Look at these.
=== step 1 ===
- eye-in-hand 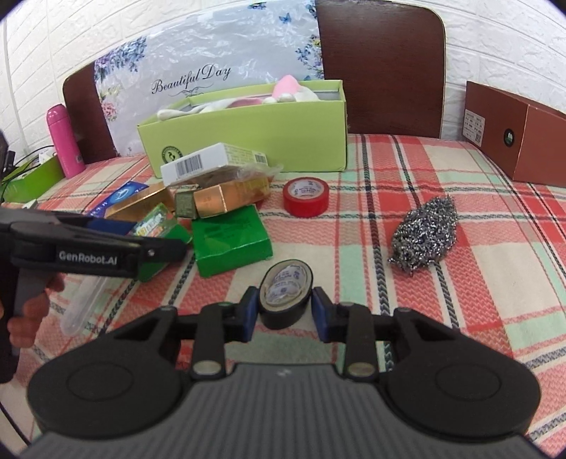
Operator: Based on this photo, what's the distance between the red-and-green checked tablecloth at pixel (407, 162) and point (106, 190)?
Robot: roughly 46.5 centimeters
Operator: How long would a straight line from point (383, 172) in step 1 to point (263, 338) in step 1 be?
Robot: roughly 23.9 centimeters
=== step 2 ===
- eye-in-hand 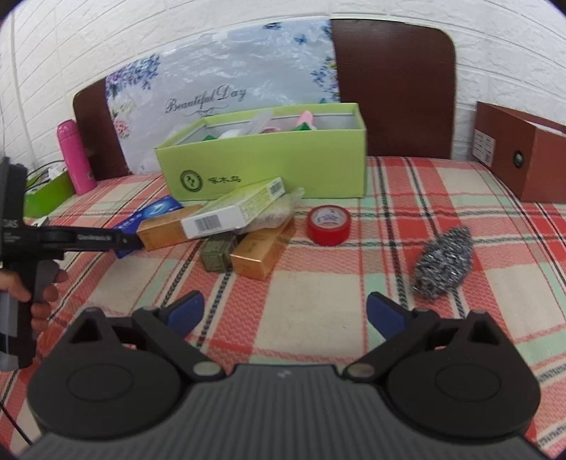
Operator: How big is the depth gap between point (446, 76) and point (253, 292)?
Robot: roughly 10.2 centimeters
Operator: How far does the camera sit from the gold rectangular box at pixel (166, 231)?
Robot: roughly 27.3 centimeters
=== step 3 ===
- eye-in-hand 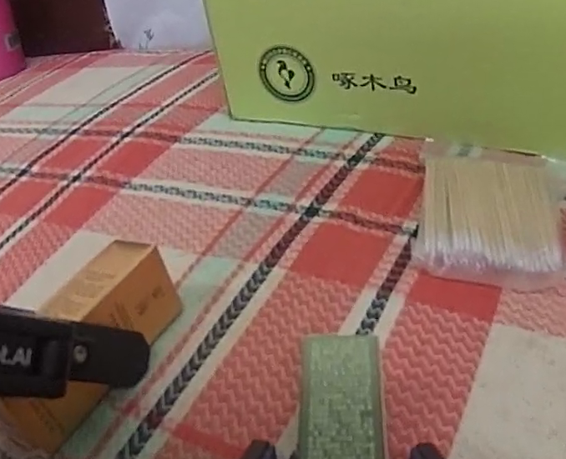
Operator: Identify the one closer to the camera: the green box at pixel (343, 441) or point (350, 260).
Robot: the green box at pixel (343, 441)
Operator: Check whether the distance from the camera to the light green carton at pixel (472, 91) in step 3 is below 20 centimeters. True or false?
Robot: false
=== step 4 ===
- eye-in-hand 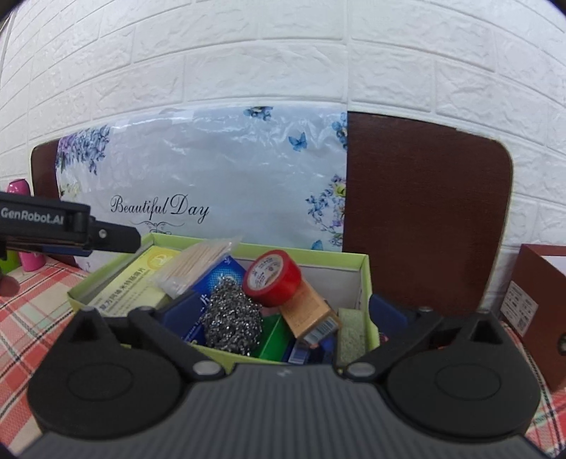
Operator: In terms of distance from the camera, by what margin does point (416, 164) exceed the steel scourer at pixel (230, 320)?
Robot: roughly 6.7 centimeters
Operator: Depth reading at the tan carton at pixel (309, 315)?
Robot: roughly 17.6 centimeters
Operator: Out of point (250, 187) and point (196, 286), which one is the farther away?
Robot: point (250, 187)
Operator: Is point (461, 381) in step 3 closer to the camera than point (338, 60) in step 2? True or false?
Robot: true
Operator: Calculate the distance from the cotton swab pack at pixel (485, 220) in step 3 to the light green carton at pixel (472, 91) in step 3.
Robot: roughly 8.1 centimeters
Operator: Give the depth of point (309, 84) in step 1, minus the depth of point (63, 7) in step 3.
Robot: -22.4 centimeters
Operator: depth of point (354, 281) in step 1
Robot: roughly 18.4 centimeters
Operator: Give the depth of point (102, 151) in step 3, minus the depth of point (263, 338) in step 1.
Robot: 21.9 centimeters
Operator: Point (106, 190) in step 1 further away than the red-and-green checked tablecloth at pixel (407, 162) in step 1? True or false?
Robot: true
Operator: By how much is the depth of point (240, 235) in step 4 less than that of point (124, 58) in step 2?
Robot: 10.3 centimeters
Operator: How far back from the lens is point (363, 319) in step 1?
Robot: roughly 8.3 centimeters
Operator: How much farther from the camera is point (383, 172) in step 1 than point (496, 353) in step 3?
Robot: 10.1 centimeters
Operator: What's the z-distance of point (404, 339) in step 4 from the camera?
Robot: roughly 6.8 centimeters
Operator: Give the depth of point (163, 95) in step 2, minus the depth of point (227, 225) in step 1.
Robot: 20.6 centimeters
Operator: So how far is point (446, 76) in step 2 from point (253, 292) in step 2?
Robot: roughly 44.3 centimeters
